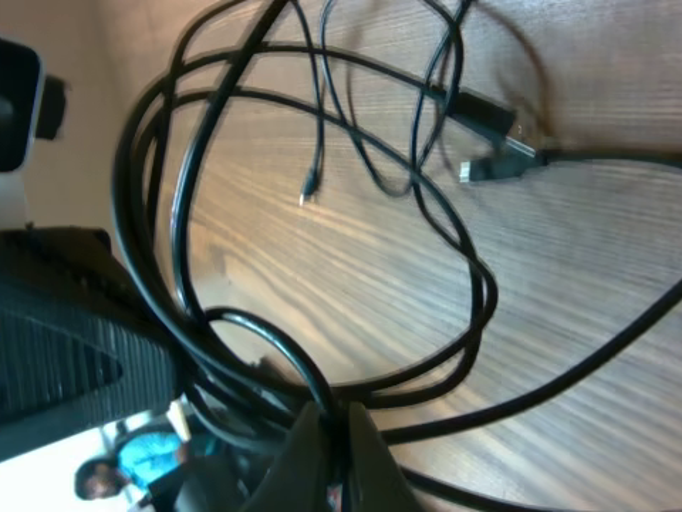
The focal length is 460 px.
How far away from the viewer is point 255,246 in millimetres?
462

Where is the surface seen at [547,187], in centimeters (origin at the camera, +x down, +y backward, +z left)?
(-2.8, -18.8, -8.5)

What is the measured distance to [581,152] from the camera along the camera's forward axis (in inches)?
6.77

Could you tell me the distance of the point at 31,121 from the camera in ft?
0.48

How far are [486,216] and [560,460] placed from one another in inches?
4.98

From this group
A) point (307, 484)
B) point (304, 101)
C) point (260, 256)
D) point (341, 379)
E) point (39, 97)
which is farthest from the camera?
point (260, 256)

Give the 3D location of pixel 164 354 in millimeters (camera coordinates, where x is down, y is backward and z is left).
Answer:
(24, -111, 43)

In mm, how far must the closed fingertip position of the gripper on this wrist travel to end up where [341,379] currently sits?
311

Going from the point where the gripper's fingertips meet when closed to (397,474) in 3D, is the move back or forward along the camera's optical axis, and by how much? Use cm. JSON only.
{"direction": "back", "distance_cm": 3.1}

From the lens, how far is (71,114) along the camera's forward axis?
0.70m

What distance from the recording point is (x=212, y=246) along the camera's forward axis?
22.50 inches

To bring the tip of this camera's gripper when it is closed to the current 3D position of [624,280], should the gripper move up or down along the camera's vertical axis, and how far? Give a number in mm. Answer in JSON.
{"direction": "up", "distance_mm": 25}

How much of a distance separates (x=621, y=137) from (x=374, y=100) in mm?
131

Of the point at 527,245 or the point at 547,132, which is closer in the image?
the point at 547,132

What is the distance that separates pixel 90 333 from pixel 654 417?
8.02 inches

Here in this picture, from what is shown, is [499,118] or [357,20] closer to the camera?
[499,118]

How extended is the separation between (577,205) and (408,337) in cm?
14.8

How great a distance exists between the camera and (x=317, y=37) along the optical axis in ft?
0.91

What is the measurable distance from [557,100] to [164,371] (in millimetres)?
164

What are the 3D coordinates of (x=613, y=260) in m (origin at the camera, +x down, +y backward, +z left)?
(0.002, -0.176, -0.104)

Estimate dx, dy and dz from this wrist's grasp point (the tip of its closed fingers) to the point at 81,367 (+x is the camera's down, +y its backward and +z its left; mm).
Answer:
(-7, -18, 63)

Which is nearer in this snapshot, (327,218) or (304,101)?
(304,101)

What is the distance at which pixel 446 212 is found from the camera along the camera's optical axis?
23.7cm

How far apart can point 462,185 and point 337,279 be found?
5.88 inches

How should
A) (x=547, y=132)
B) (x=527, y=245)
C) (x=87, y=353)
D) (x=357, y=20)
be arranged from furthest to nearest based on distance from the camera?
(x=357, y=20) > (x=527, y=245) > (x=547, y=132) > (x=87, y=353)

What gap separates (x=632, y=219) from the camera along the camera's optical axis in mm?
165

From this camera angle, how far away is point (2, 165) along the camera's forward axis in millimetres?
142
